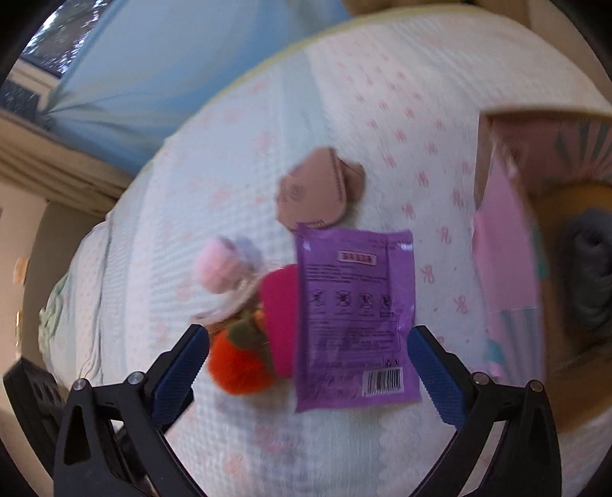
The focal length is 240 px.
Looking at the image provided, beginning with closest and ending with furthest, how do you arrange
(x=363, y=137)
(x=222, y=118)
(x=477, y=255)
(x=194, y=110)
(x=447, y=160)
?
(x=477, y=255) → (x=447, y=160) → (x=363, y=137) → (x=222, y=118) → (x=194, y=110)

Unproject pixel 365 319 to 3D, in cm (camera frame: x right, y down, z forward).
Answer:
(4.3, 4.2, 16.2)

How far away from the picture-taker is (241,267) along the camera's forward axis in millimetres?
235

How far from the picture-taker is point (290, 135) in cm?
28.2

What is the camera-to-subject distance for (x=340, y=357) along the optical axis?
15.2 cm

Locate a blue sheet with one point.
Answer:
[161, 69]

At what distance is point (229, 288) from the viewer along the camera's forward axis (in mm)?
236

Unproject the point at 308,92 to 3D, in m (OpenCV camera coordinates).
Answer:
(0.003, -0.258, 0.293)

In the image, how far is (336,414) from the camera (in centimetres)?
16.6

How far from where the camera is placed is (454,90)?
174 millimetres

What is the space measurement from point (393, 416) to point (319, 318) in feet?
0.328

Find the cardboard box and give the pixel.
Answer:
[509,245]

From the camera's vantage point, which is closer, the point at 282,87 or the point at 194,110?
the point at 282,87

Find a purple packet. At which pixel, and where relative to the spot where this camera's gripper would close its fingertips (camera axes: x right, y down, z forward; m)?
(356, 315), offset (0.034, 0.003, 0.032)

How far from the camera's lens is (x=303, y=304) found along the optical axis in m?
0.159

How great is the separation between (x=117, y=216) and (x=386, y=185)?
0.980 metres

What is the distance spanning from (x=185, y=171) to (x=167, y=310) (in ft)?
0.941

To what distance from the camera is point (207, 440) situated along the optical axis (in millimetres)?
228

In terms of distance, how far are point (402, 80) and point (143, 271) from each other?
580 mm

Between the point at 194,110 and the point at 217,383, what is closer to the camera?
the point at 217,383
